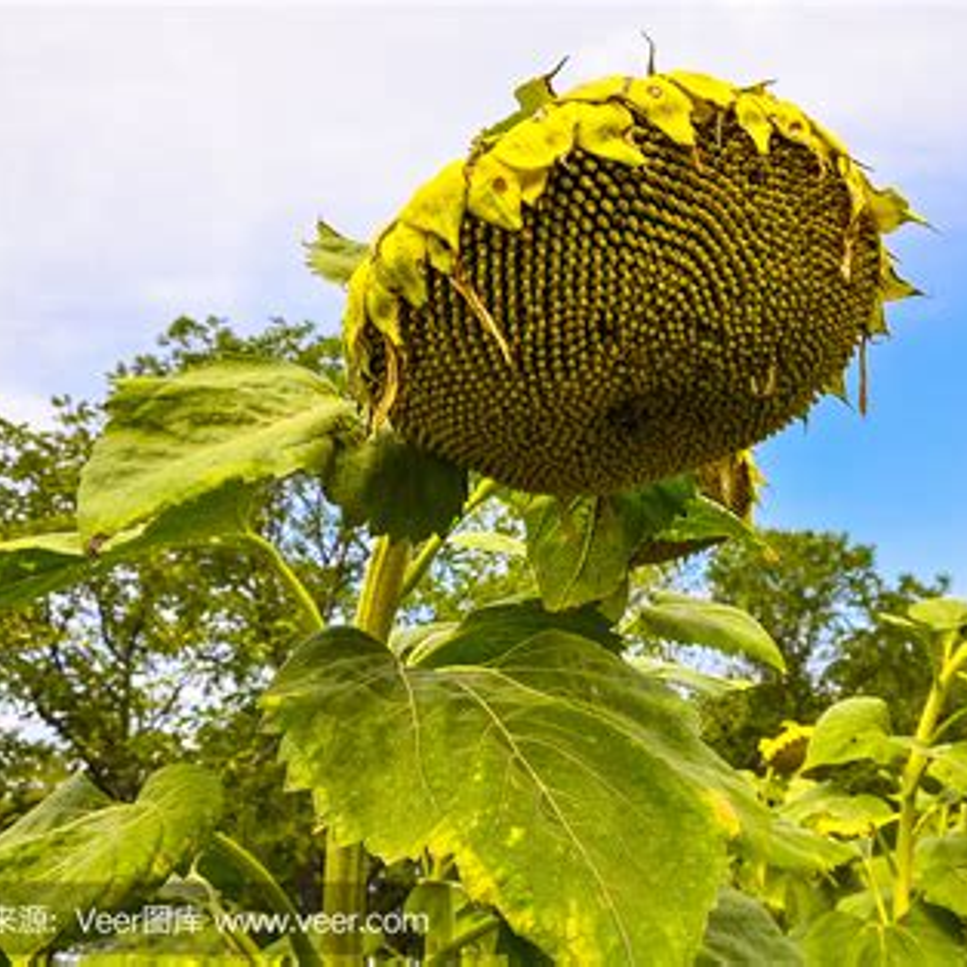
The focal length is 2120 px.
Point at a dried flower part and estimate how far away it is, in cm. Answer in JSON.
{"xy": [623, 287], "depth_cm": 88.8}
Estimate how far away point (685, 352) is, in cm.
90.6
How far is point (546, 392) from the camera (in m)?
0.908
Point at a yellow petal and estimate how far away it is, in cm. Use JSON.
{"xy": [438, 204], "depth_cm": 89.5}
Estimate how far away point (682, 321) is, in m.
0.901
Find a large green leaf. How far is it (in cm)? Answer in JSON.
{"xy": [207, 438], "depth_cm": 98.4}
